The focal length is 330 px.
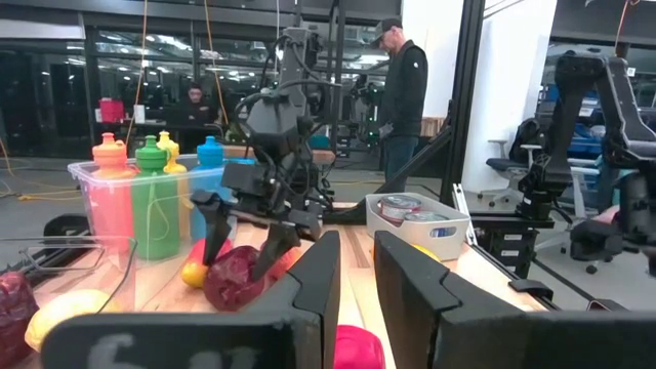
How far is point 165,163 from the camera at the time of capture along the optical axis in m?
0.550

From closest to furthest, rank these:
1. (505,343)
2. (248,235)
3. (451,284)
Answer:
(505,343) → (451,284) → (248,235)

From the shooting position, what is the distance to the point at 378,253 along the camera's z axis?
9.7cm

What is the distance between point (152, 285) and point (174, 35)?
4547 mm

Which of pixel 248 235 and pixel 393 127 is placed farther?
pixel 393 127

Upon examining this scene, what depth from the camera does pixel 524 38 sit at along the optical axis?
11.048ft

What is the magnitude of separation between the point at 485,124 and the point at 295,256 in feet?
11.577

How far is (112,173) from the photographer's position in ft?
1.683

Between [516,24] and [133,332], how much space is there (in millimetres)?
4195

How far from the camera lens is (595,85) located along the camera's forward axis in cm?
68.3

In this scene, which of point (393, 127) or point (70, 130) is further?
point (70, 130)

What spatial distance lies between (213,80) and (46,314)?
4.359 m

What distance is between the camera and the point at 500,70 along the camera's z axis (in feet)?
11.207

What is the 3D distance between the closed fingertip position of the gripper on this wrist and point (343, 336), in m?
0.232

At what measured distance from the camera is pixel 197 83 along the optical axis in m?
4.206

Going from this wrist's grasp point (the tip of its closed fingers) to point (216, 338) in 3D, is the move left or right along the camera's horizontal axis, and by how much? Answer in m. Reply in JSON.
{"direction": "left", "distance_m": 0.022}

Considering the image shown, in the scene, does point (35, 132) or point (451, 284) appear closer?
point (451, 284)

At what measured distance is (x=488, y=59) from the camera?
3429 millimetres

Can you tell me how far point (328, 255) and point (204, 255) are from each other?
0.402 m

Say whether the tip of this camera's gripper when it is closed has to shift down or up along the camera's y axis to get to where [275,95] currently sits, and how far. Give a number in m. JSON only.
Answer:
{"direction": "up", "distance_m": 0.140}

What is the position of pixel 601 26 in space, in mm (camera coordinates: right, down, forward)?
(3383, -2020, 4101)

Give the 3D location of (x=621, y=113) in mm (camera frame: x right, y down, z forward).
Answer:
(537, -138, 605)

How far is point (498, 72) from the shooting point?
3.419m

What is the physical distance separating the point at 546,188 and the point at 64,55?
539.1 centimetres

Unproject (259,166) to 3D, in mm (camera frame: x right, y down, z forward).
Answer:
(-87, -27, 412)

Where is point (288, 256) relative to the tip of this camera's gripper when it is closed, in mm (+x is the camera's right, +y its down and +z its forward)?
(-73, 84, 391)

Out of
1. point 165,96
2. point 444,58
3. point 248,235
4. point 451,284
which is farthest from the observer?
point 165,96
